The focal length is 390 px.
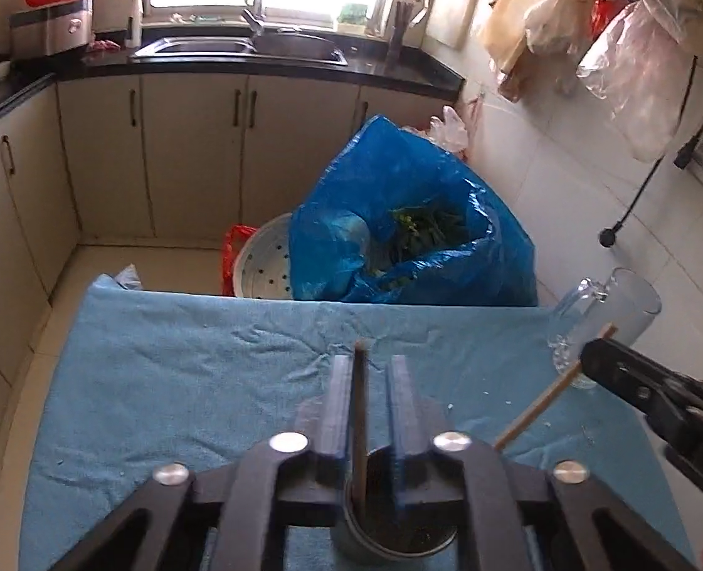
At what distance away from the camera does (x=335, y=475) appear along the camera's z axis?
7.6cm

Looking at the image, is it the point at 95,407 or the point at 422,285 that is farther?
the point at 422,285

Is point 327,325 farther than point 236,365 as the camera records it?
Yes

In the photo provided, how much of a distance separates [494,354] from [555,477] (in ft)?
1.354

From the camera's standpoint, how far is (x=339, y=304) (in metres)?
0.461

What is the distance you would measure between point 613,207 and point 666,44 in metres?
0.325

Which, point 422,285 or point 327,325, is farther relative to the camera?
point 422,285

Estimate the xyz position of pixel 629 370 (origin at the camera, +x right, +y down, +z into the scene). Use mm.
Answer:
(112, 36, 124)

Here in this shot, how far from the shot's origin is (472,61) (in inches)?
42.03

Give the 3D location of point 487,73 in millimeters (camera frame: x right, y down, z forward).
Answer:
(407, -643, 987)

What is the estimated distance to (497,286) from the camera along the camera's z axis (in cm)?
60.4

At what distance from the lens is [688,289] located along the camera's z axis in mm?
420

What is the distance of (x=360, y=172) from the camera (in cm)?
61.7

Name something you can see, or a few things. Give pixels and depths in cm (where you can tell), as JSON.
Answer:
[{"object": "brown chopstick", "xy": [359, 412]}, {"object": "round metal cup", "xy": [393, 534]}, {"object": "blue plastic bag", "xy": [412, 230], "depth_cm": 74.7}, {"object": "blue cloth", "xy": [186, 361], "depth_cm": 36.3}, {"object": "white perforated tray", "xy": [266, 261], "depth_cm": 78.7}]

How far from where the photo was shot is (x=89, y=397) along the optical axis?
30.2 centimetres

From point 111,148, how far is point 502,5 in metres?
1.332

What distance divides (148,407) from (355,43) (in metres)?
1.641

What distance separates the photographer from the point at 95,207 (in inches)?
50.44
